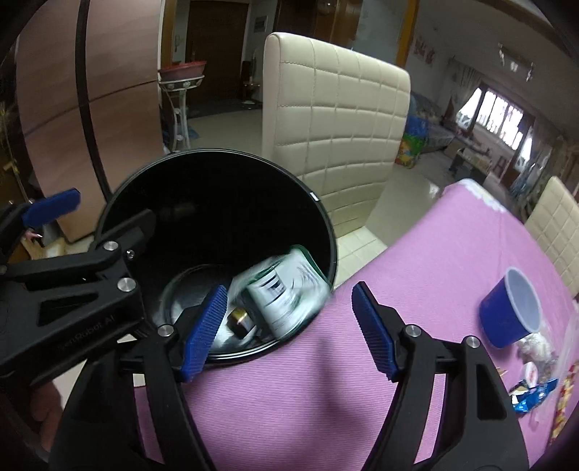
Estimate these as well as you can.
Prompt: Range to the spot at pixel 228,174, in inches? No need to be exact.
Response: 10 in.

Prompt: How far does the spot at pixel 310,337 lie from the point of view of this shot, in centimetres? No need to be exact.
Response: 14 cm.

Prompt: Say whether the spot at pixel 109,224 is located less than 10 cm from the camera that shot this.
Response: No.

